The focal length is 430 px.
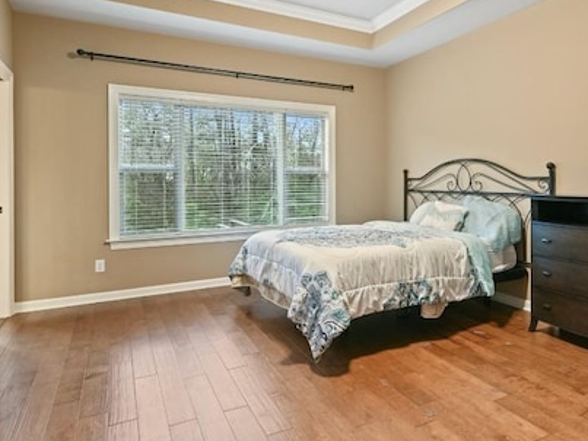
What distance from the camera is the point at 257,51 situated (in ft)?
16.0

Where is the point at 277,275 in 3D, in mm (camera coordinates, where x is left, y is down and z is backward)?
(99, 399, -3305)

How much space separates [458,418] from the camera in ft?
6.88

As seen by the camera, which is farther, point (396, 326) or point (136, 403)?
point (396, 326)

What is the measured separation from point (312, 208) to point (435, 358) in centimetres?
285

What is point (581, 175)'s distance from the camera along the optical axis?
10.2 ft

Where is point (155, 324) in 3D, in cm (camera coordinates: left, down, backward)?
(109, 83, -376)

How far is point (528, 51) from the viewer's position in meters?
3.47

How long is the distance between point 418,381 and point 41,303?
3490 millimetres

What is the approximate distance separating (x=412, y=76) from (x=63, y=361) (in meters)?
4.42

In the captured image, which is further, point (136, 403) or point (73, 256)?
point (73, 256)

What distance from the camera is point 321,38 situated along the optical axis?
4528 millimetres

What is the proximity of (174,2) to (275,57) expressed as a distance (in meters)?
1.35

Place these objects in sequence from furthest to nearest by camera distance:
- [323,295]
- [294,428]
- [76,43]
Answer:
[76,43]
[323,295]
[294,428]

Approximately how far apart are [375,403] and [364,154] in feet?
12.3

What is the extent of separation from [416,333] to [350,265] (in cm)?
92

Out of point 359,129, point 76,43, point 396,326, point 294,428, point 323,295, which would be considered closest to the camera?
point 294,428

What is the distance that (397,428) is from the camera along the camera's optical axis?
2057 mm

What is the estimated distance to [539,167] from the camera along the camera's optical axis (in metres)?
3.47

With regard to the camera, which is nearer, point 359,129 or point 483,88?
point 483,88

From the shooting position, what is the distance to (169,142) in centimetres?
464

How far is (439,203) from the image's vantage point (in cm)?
426

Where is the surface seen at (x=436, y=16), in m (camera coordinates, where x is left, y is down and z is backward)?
(-1.33, -1.90, -3.72)
